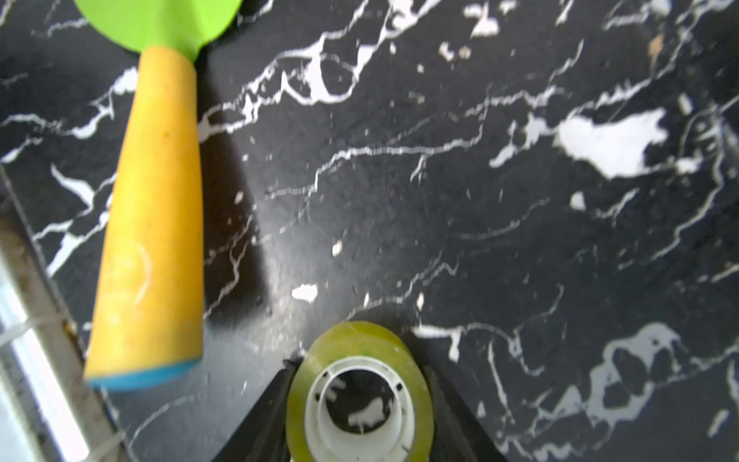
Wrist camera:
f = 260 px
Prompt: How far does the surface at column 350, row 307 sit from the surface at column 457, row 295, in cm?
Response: Around 4.2 cm.

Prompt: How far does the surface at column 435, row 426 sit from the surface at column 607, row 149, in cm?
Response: Around 11.6 cm.

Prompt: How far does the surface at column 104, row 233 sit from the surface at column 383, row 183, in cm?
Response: Around 11.4 cm.

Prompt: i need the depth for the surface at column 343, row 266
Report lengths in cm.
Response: Around 10.2 cm.

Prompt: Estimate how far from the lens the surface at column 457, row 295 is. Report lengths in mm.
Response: Around 100 mm.

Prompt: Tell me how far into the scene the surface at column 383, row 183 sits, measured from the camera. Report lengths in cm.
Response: Around 10.3 cm.

